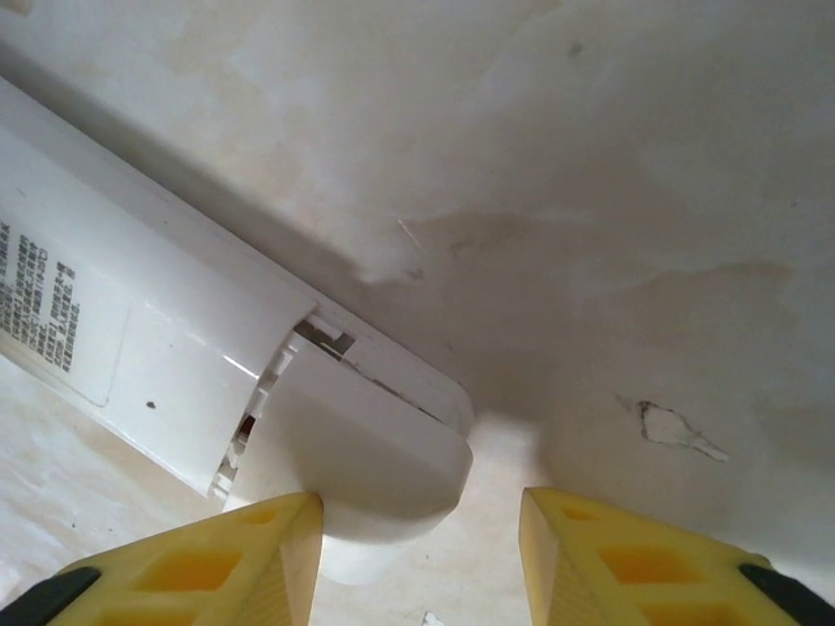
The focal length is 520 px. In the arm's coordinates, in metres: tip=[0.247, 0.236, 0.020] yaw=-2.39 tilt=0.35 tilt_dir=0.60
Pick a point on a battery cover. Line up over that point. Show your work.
Battery cover: at (379, 450)
Going straight down, the gripper lands at: (421, 512)
Gap right in the image ~ -0.006 m
Gap up in the image ~ 0.015 m
Image right, in the arm's axes = (cos(yaw), sin(yaw)) = (cos(-2.39), sin(-2.39)) = (-0.731, -0.683)
Image up, in the arm's axes = (-sin(yaw), cos(yaw)) = (0.683, -0.731)
Move = gap right * image right + gap up * image up = -0.006 * (-0.731, -0.683) + 0.015 * (0.683, -0.731) = (0.015, -0.007) m
Goal = tip + move = (0.247, 0.236) + (0.015, -0.007) = (0.262, 0.229) m
Distance to move = sqrt(0.015**2 + (-0.007)**2) = 0.017 m
Lined up before the move (within 0.02 m)? 0.017 < 0.02, so yes
